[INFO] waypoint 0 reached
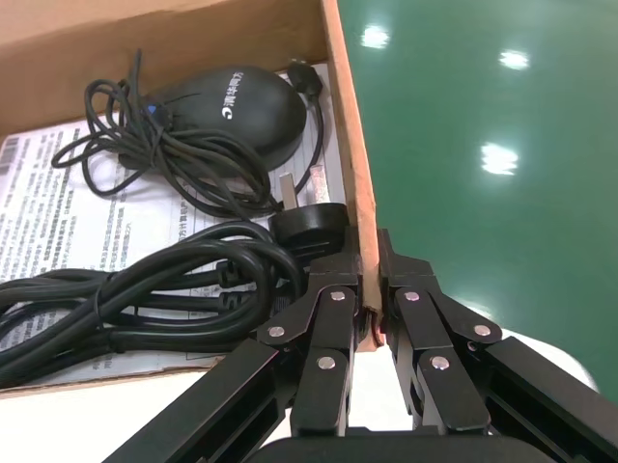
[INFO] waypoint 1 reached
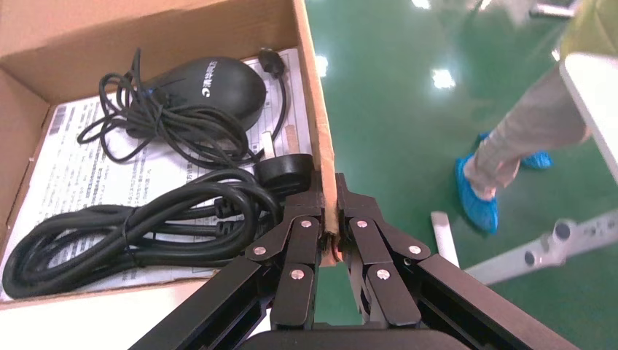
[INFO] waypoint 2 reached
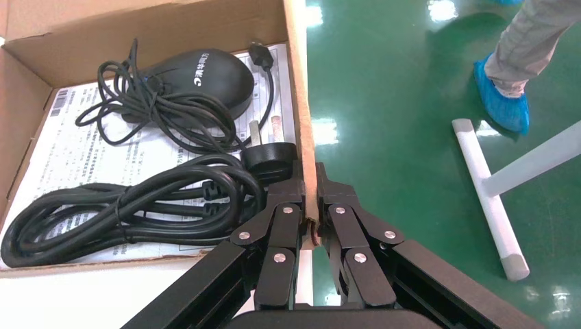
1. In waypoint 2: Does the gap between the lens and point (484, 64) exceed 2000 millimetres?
no
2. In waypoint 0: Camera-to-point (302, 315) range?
109 millimetres
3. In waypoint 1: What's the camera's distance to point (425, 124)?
1197 millimetres
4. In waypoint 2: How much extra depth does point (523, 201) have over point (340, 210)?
682 millimetres
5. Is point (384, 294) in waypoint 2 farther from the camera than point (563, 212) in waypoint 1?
no
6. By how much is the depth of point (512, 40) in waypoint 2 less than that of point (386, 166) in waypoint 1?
322 millimetres
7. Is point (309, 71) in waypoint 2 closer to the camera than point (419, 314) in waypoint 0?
no
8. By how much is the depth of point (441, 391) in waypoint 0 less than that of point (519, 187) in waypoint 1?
1028 millimetres
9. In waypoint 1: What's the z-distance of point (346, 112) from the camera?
1186 millimetres
